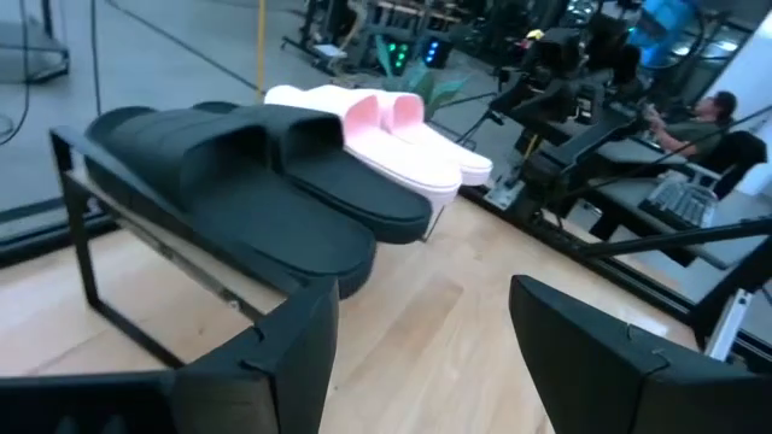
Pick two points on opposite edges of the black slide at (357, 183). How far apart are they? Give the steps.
Real size ≈ 17.3 cm
Edges: (257, 106), (422, 233)
Size in pixels = √((422 - 257)² + (233 - 106)²) = 208 px
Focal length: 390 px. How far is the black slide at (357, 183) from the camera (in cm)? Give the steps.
Depth = focal length × real size / size in pixels = 390 × 17.3 / 208 = 32.4 cm
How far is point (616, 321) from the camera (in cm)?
7.6
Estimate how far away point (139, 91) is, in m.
2.415
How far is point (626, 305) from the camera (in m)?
0.690
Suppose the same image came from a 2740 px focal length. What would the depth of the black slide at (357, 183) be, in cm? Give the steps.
Depth = focal length × real size / size in pixels = 2740 × 17.3 / 208 = 227.9 cm
